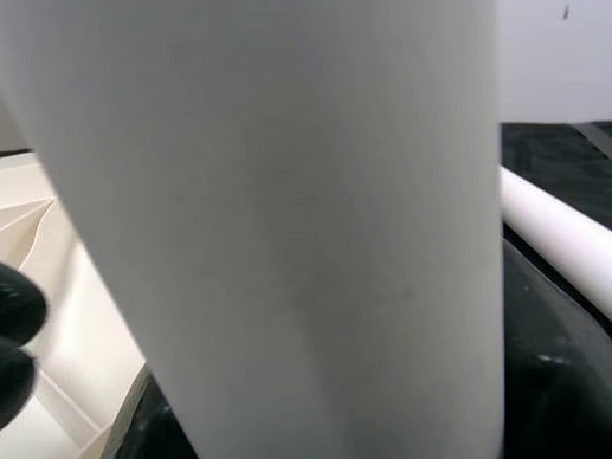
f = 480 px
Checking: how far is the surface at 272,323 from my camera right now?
0.057 meters
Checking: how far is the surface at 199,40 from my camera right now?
0.045 meters
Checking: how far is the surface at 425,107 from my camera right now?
0.050 meters
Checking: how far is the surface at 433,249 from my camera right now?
0.056 meters
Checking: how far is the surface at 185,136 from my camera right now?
0.048 meters
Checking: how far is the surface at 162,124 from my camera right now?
0.048 meters
